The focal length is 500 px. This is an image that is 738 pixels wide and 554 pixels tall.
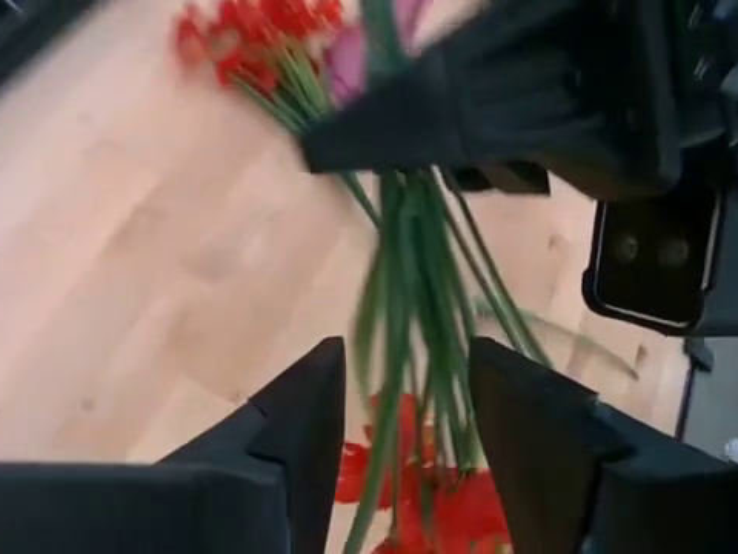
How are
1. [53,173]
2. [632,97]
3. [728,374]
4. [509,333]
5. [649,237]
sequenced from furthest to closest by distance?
1. [728,374]
2. [509,333]
3. [53,173]
4. [649,237]
5. [632,97]

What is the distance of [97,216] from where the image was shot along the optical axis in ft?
1.15

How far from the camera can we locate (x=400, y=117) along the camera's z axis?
115 mm

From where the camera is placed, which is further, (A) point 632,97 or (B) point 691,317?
(B) point 691,317

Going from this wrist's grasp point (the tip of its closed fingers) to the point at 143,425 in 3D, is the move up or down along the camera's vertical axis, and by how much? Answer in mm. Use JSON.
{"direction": "down", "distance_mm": 82}

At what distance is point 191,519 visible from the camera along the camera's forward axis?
0.118ft

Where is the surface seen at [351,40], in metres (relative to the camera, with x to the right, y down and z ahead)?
(-0.015, -0.202, 0.427)

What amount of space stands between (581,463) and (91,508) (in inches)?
2.20

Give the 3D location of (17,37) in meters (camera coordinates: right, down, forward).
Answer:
(-0.240, -0.163, 0.336)

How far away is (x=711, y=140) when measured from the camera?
0.409 feet

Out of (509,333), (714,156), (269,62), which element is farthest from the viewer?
(509,333)

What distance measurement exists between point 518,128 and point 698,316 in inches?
3.19

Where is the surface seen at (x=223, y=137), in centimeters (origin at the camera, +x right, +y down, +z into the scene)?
(-11.9, -11.3, 40.5)

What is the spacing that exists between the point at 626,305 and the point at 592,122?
3.00 inches

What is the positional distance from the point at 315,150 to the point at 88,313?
0.948 ft

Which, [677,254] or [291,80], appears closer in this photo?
[677,254]

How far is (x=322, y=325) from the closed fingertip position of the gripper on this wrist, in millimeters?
308

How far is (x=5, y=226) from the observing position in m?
0.32

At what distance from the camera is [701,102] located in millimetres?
111

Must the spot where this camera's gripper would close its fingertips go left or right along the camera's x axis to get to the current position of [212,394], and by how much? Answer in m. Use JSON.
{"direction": "left", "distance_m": 0.124}

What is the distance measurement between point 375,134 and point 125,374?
0.979 ft

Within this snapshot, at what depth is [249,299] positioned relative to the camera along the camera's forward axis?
1.278 ft

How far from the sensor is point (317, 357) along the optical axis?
95 mm

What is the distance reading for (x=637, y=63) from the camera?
4.13 inches

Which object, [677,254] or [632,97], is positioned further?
[677,254]

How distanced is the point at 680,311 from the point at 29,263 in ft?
1.20

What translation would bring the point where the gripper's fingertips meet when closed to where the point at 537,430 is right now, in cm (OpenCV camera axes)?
(1.7, 0.3, -3.3)
